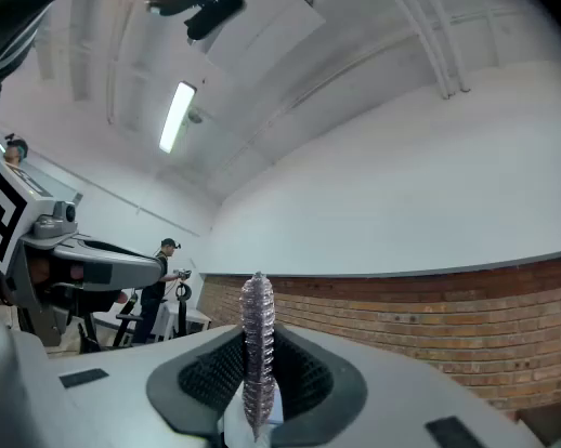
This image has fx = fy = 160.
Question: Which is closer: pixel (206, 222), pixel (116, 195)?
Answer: pixel (116, 195)

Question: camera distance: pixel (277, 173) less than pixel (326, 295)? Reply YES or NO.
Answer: NO

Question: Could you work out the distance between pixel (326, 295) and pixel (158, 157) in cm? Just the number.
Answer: 372

